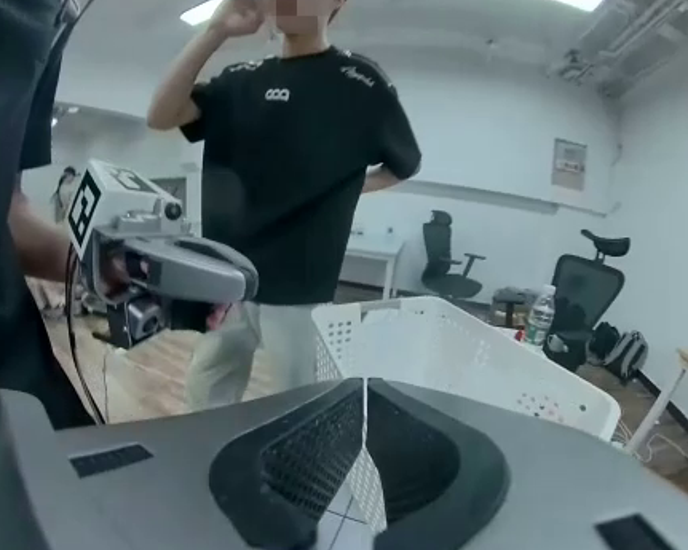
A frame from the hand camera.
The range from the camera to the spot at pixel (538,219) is 2.25 m.
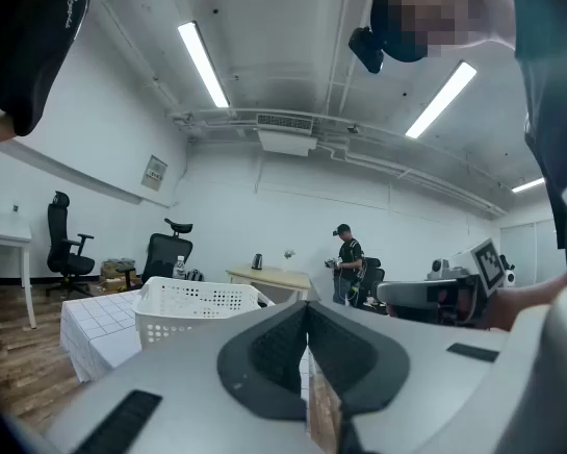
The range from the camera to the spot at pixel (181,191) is 3.13 m.
